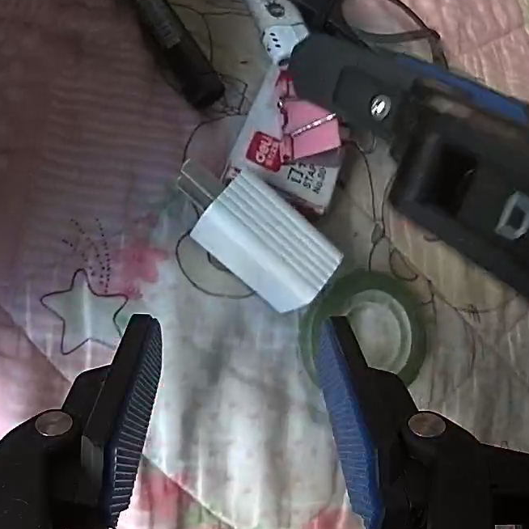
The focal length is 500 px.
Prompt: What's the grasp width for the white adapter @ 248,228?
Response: about 0.029 m

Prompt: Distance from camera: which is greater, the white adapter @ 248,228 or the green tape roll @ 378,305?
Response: the green tape roll

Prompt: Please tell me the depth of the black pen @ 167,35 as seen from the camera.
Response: about 0.181 m

